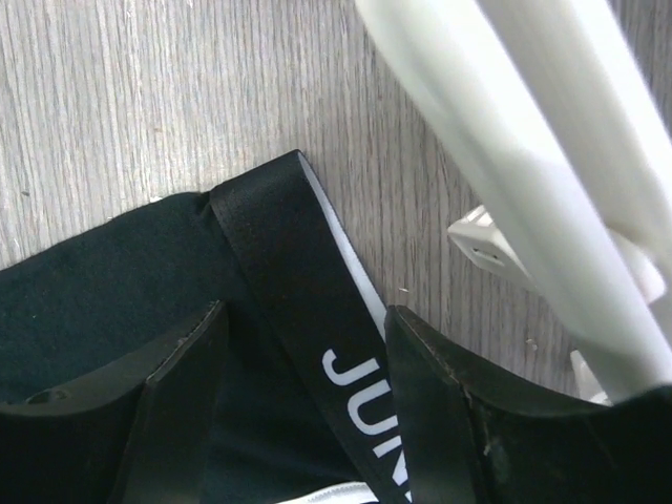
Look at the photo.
Estimate the distance between the camera and the spot at (298, 179). Report lengths in inches. Reply in plain English. Answer: The spot at (298, 179) sits 5.5 inches from the camera.
Find the depth of the spot at (182, 478). Report lengths in inches. Reply in plain English. Answer: The camera is separated from the spot at (182, 478) by 3.7 inches.
Distance from the spot at (298, 179) to the spot at (182, 478) (inches)? Reply in plain English. Answer: The direct distance between the spot at (182, 478) and the spot at (298, 179) works out to 3.4 inches.
How far into the scene is the spot at (406, 120), counting from the camera (inches)? Reply in plain English. Answer: The spot at (406, 120) sits 5.6 inches from the camera.
Which of these is closer to the viewer: the spot at (329, 483) or the spot at (134, 54)? Reply in plain English. Answer: Of the spot at (329, 483) and the spot at (134, 54), the camera is closer to the spot at (134, 54).
